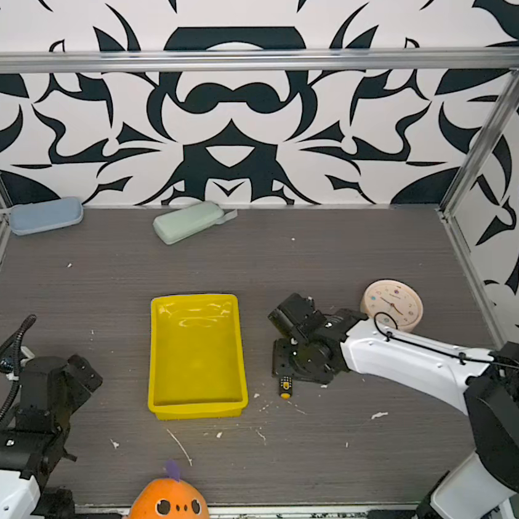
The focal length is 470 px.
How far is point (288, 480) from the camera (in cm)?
81.4
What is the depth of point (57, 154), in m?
1.151
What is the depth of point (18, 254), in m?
1.173
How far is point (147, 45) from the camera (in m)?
0.954
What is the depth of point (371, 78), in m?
1.017
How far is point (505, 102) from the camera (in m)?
1.021
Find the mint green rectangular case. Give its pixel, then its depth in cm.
(172, 228), 116.4 cm
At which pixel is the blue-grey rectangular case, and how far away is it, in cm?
(34, 217), 119.0 cm
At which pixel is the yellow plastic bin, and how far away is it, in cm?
(196, 370), 93.8 cm
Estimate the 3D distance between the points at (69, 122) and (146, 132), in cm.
17.6
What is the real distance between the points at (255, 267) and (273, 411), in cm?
35.0
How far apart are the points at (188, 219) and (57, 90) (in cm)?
42.0
